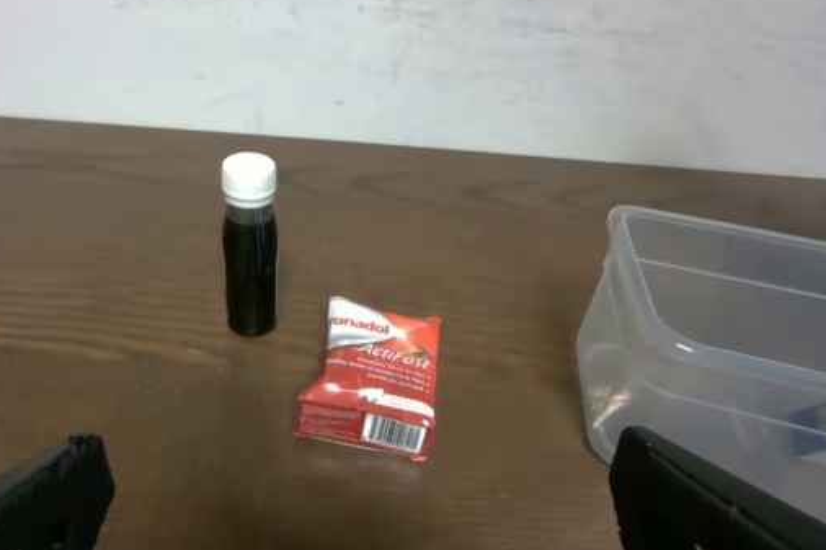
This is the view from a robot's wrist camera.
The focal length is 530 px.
Is the horizontal gap from the white cap at (248, 168) to the left edge bigger than half the image width?
(A) no
(B) yes
A
If the hand sits mid-frame, which side of it, right or left, has more room to spare because of the white cap at (248, 168)?
(A) left
(B) right
B
